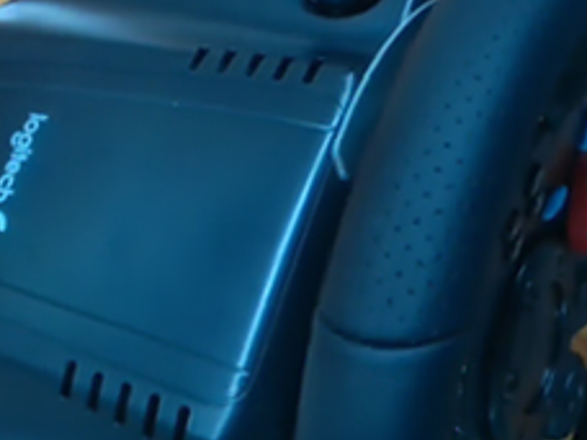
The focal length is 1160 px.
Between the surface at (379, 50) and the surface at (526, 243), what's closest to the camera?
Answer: surface at (526, 243)
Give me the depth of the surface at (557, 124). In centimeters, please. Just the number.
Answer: 29.5
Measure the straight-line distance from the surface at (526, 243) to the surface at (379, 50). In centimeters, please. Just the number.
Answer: 8.7
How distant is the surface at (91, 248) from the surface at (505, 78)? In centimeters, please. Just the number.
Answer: 16.5
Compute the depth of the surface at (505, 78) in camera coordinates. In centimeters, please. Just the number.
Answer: 23.7
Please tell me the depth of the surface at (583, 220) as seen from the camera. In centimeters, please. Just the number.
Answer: 35.0
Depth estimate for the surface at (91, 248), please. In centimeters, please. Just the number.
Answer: 35.9
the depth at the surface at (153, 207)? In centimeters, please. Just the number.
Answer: 35.6
